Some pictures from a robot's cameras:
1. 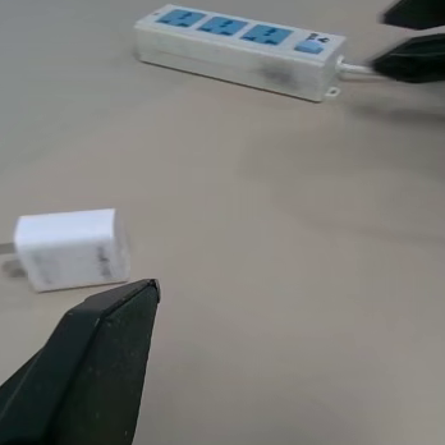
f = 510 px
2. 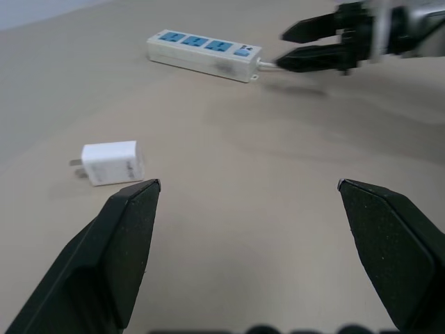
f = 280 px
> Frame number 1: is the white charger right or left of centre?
left
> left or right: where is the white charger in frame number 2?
left
